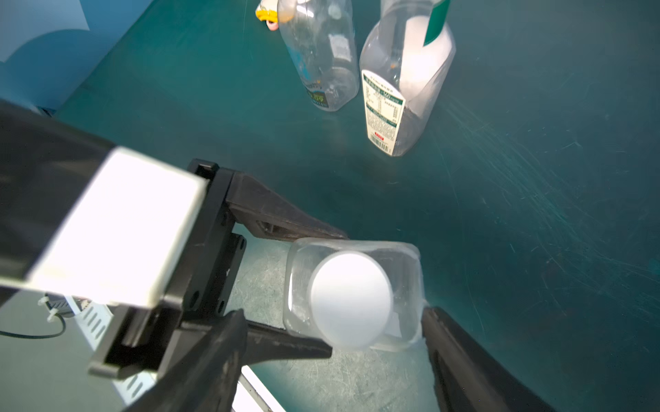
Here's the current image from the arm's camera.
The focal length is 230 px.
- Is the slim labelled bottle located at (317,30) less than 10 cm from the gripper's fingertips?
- no
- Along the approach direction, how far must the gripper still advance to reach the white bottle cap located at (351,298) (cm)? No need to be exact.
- Estimated 1 cm.
